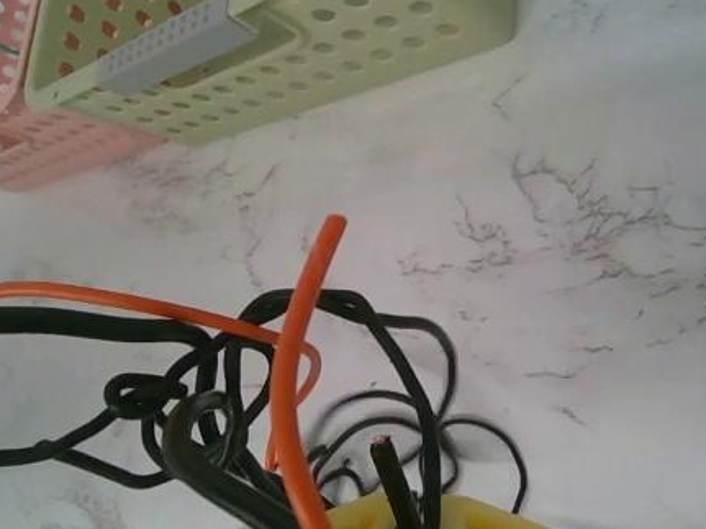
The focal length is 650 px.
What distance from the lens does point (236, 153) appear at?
0.330 meters

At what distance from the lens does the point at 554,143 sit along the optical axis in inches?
8.32

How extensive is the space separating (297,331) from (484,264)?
14.9 cm

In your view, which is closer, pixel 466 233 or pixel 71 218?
pixel 466 233

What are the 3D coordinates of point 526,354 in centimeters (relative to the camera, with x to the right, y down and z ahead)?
(5.5, 2.9, 20.1)

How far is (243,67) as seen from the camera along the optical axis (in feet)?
0.836

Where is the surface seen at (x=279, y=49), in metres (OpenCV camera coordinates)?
(-0.026, -0.077, 0.237)

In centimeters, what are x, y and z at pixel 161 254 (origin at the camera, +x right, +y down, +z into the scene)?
(-10.1, -0.5, 35.5)

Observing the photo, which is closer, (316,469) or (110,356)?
(316,469)

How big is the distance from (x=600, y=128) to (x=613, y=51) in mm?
27

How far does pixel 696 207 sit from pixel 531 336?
0.063 m

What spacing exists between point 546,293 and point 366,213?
0.087m

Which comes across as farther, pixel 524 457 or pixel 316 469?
pixel 316 469

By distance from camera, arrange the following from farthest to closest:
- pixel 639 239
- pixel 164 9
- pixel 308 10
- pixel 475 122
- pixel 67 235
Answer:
pixel 67 235, pixel 164 9, pixel 475 122, pixel 308 10, pixel 639 239

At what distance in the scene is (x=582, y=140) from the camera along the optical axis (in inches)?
8.07

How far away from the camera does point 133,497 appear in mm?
323

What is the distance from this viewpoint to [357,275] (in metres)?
0.257

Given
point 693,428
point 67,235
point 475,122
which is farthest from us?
point 67,235

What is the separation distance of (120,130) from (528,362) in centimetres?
25.3

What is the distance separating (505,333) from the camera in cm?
20.8

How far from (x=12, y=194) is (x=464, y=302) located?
41.3 cm

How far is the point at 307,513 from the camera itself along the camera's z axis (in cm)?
6.4

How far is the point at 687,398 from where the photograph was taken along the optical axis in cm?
16.7
